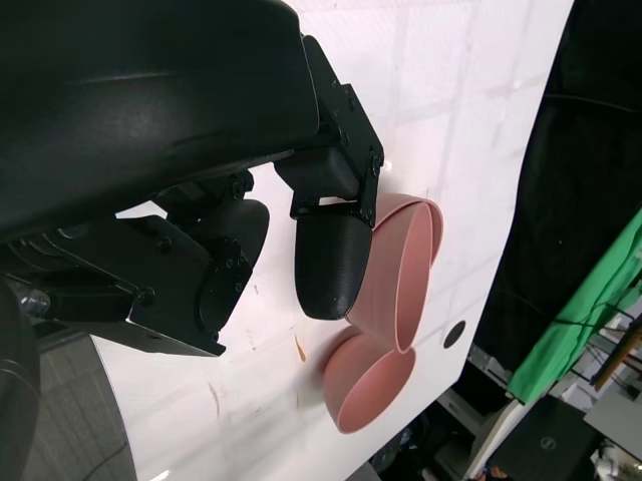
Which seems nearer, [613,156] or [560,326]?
[613,156]

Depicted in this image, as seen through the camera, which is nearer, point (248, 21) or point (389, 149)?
point (248, 21)

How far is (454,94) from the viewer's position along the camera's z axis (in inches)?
14.35

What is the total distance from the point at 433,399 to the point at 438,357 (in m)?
0.159

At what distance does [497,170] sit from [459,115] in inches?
5.51

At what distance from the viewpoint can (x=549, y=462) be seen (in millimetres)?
1277

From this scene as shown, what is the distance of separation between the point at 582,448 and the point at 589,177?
1000mm

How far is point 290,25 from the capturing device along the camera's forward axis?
83 millimetres

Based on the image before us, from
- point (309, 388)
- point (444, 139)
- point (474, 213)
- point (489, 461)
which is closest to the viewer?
point (444, 139)

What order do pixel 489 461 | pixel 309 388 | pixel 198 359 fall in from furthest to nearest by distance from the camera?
pixel 489 461 > pixel 309 388 > pixel 198 359

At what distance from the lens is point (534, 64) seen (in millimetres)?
426

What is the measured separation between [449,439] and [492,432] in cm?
36.6

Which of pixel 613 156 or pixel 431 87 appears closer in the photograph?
pixel 431 87

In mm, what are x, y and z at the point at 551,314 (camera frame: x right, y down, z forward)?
(542, 178, 952)

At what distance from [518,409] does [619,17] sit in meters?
1.054

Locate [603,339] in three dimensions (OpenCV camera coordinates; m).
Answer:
(0.794, 0.284, 1.128)

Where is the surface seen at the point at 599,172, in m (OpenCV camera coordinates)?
(0.526, -0.131, 0.760)

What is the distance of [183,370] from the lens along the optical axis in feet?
1.016

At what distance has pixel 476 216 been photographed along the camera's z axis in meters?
0.521

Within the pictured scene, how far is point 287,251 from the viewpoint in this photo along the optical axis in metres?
0.322

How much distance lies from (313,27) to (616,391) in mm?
1547

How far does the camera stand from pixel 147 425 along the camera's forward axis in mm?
313

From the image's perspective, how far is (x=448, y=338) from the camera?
2.252 feet
